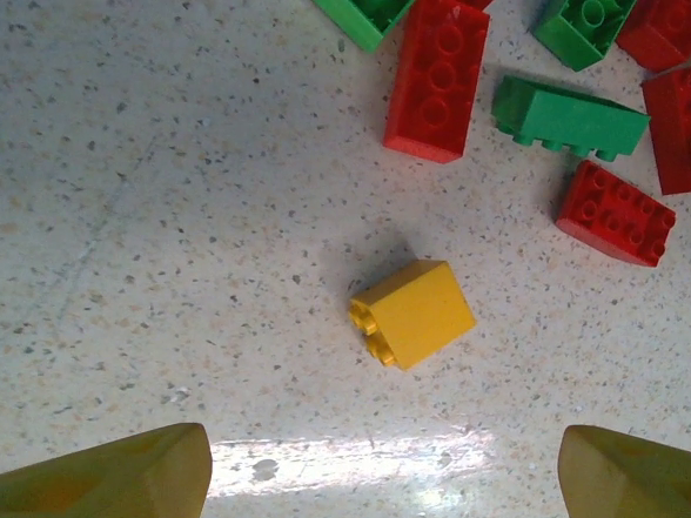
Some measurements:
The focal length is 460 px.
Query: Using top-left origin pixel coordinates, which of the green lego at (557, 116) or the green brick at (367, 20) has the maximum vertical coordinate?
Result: the green lego
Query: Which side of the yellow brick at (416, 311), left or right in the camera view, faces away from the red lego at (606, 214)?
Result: left
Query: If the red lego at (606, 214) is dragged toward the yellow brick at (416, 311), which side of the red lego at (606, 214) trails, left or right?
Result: right
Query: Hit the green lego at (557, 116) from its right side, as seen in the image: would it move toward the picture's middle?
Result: yes
